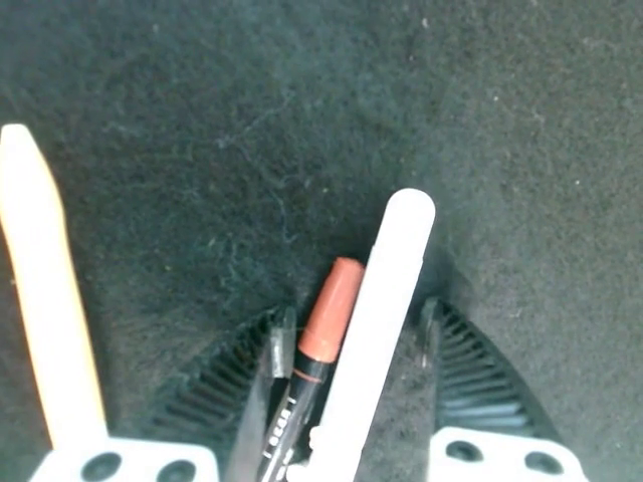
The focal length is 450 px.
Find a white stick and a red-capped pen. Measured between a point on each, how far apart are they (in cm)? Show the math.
White stick: at (388, 287), depth ≈ 12.2 cm
Red-capped pen: at (324, 319), depth ≈ 12.6 cm
Gap in the image plane ≈ 2.0 cm
Depth gap = 12.6 - 12.2 = 0.4 cm
Distance = sqrt(gap in the image plane^2 + depth gap^2) = sqrt(2.0^2 + 0.4^2) = 2.0 cm
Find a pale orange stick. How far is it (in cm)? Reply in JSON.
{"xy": [41, 301], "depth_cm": 11.9}
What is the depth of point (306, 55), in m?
0.123
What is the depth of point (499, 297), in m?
0.144
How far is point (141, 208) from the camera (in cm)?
12.4
